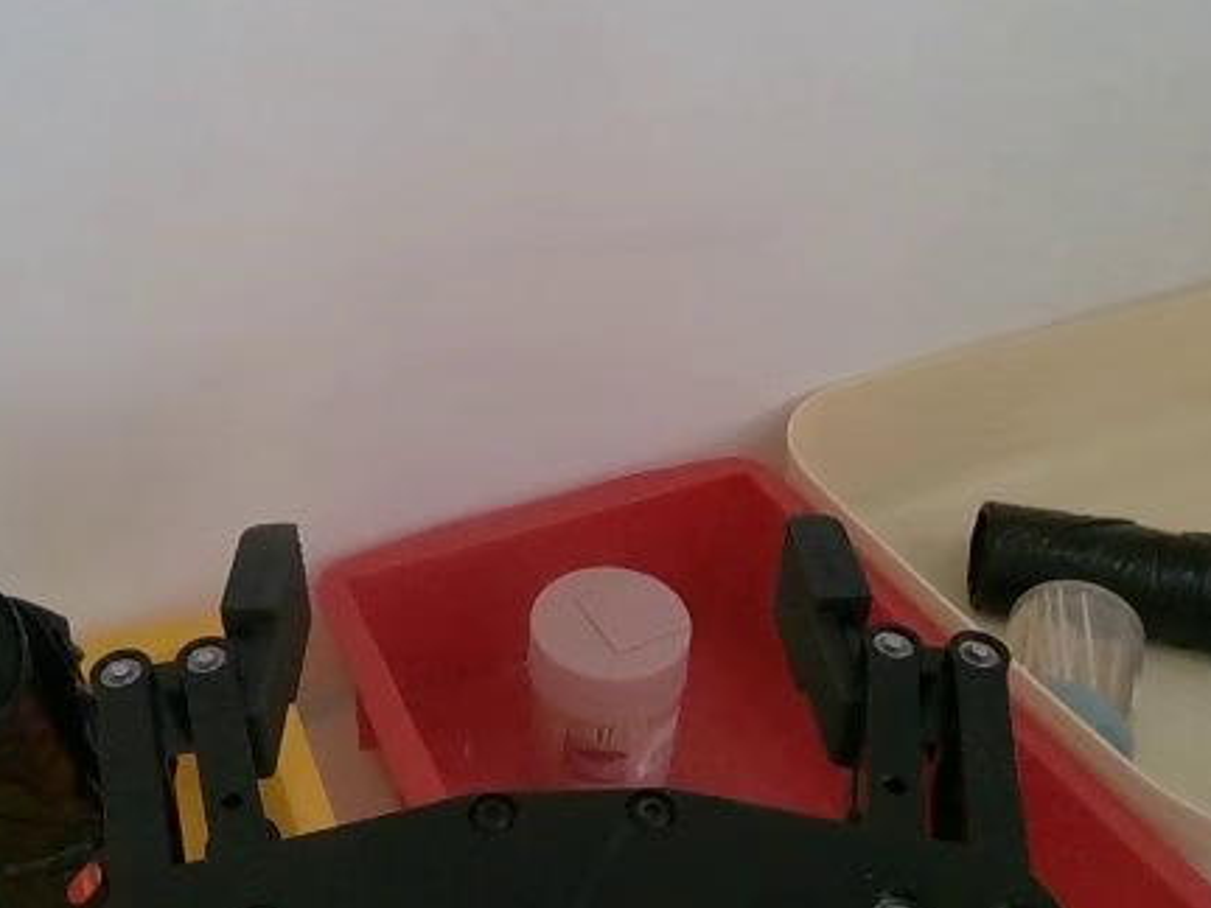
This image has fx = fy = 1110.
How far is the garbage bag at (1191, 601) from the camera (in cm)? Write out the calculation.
True span ~ 4.5 cm
Edges: (1183, 644), (1204, 534)
Span in the image = sqrt((1204 - 1183)**2 + (644 - 534)**2) = 112 px
Depth = focal length * true span / span in the image = 1110 * 4.5 / 112 = 44.6 cm
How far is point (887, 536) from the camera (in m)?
0.507
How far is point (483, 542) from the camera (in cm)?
39.6
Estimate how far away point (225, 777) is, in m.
0.141
